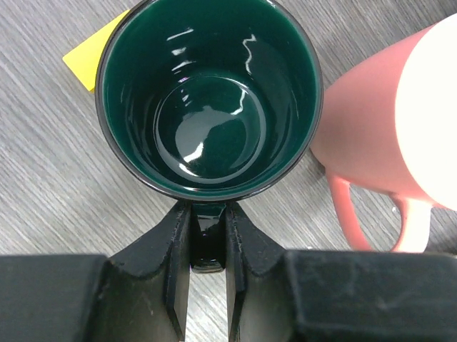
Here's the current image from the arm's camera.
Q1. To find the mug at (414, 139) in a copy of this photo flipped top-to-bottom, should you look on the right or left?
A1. right

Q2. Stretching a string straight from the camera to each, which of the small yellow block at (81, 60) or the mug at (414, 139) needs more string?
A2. the small yellow block

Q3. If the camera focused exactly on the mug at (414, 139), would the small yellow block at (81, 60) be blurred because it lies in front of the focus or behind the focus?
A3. behind the focus

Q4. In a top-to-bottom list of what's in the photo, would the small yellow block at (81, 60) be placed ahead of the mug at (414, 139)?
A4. yes

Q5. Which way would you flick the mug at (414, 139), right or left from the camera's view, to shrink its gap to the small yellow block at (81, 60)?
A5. left

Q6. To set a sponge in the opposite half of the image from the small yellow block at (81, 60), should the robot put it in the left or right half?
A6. right

